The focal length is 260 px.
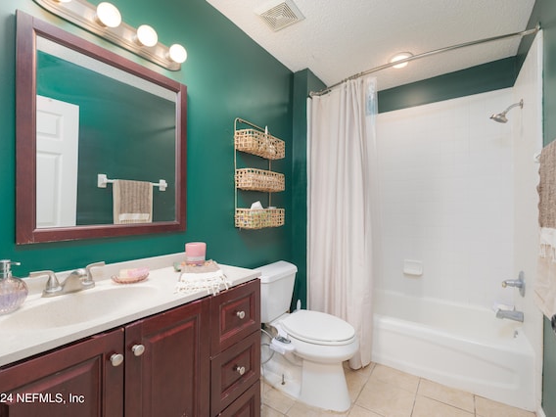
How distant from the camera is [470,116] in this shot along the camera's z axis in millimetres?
2183

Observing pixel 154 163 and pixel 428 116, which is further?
pixel 428 116

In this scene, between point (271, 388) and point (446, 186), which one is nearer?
point (271, 388)

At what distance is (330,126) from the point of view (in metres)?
2.10

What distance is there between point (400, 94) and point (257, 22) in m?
1.60

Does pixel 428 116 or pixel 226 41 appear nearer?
pixel 226 41

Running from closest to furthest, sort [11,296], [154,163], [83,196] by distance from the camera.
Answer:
[11,296], [83,196], [154,163]

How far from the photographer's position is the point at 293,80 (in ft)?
7.57

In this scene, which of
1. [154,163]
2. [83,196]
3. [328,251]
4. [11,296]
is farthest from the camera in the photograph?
[328,251]

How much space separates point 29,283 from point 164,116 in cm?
91

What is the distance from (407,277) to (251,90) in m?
2.23

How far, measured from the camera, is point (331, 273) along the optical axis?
6.83 feet

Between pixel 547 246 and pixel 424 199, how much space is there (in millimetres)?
1489

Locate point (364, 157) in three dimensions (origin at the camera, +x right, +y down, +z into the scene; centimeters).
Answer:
(67, -40, 194)

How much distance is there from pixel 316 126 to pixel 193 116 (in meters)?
1.09

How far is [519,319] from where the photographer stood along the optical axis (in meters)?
1.72

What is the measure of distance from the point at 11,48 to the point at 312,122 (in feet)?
5.87

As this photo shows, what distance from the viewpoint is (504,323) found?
1.94m

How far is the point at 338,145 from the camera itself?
80.4 inches

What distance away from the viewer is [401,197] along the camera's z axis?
2520mm

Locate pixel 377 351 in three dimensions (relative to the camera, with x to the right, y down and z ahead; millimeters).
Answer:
(796, 1140, 1988)

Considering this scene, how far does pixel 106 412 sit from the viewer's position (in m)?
0.73

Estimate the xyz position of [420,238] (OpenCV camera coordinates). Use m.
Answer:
(1.39, 0.29, 2.41)
